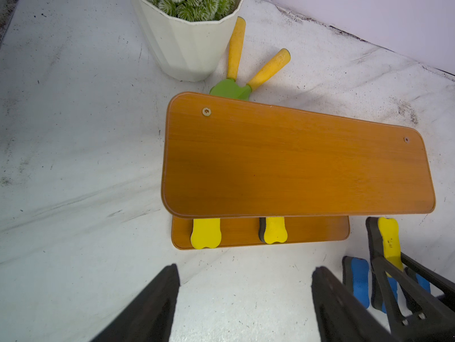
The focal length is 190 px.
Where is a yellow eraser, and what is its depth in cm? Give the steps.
Position in the image: (206, 236)
Edges: (191, 234), (221, 233)
Size in the image = √((221 − 191)² + (234 − 233)²) = 30 px
True size ≈ 3.7 cm
Distance from the camera = focal length × true size ÷ size in the image = 190 × 3.7 ÷ 30 = 23.4 cm
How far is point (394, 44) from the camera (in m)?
0.488
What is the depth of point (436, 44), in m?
0.484
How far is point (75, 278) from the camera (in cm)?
22.4
